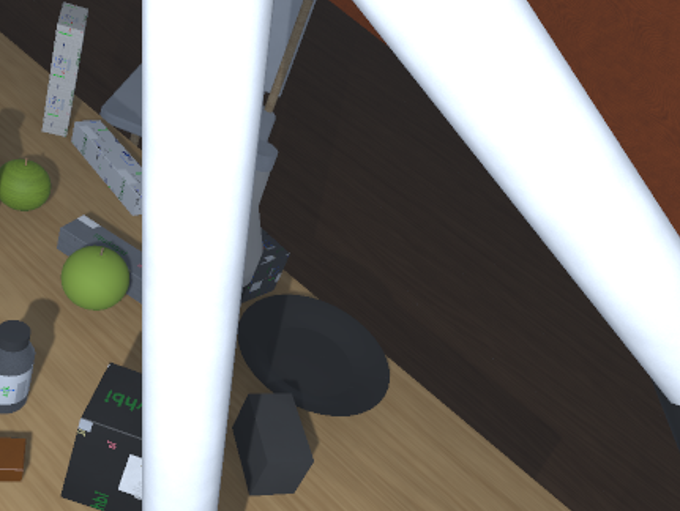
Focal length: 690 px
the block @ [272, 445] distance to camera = 691 mm.
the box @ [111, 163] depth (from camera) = 1008 mm.
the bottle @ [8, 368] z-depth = 627 mm.
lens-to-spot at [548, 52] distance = 266 mm.
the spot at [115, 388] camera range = 592 mm.
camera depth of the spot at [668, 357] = 347 mm.
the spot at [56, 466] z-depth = 644 mm.
